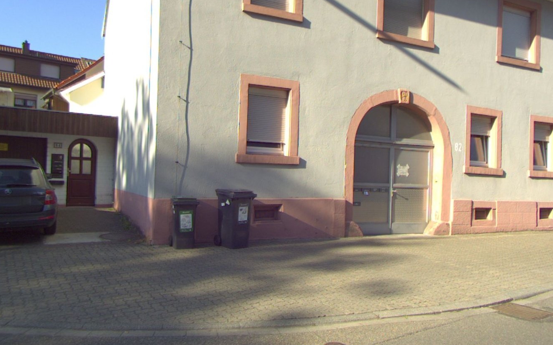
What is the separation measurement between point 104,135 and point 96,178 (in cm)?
131

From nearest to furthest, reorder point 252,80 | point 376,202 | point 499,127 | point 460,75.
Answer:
point 252,80 < point 376,202 < point 460,75 < point 499,127

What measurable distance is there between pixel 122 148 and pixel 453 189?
882cm

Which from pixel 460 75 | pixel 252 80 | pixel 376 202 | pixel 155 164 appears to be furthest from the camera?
pixel 460 75

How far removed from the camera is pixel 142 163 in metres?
8.34

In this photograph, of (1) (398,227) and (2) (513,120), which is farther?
(2) (513,120)

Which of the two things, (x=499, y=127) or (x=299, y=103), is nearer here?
(x=299, y=103)

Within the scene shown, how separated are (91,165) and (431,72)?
1015 cm

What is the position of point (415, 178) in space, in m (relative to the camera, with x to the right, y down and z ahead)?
(3.61, 0.15, 11.09)

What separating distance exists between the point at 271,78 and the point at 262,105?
0.58 m

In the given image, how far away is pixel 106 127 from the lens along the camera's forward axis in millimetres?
11943

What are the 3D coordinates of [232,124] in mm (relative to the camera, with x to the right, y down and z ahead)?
(-911, -938, 8389)

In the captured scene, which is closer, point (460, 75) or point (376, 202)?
point (376, 202)

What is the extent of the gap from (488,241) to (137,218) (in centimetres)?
770

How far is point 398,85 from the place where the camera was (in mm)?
10334

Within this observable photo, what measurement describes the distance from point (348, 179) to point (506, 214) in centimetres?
540

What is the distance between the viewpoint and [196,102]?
26.2ft

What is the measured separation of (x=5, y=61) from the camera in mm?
29597

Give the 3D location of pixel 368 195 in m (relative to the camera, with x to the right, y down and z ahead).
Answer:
(2.24, 0.53, 10.38)

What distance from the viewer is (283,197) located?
8.86 meters

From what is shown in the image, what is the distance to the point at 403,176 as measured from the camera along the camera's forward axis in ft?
36.7

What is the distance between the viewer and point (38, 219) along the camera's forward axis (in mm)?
7638

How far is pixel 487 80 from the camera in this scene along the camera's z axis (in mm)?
11807
